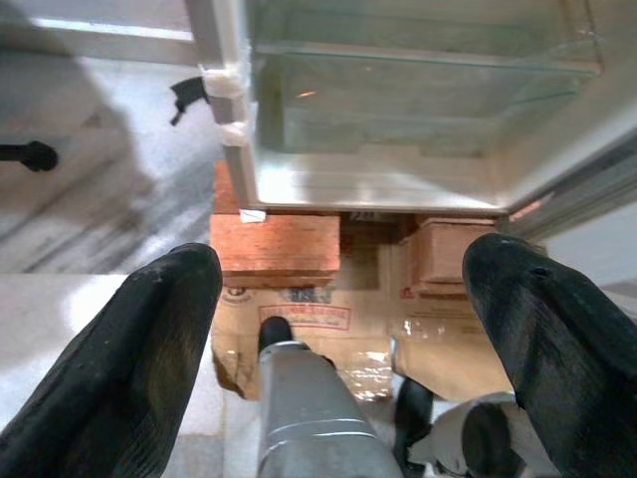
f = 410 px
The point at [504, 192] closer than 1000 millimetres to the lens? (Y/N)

Y

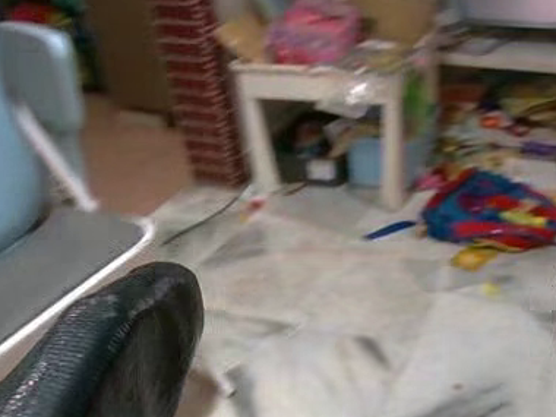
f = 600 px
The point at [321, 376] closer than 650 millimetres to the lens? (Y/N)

N

